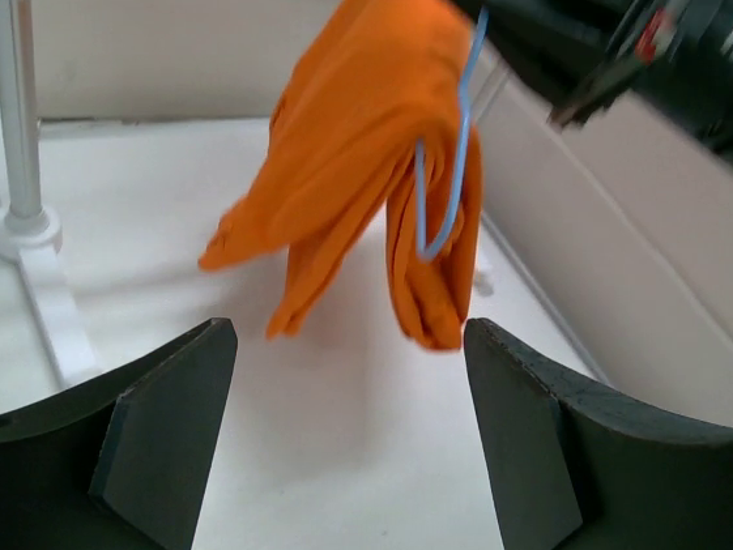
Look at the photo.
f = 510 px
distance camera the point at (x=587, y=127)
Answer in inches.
26.6 inches.

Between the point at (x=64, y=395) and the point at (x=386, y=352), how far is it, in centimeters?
50.1 centimeters.

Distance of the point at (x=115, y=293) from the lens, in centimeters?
50.2 centimeters.

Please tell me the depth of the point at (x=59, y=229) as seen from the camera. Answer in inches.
19.5 inches.

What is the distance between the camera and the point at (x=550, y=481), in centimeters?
8.2 centimeters.

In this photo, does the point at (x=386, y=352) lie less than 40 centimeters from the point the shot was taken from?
Nope.

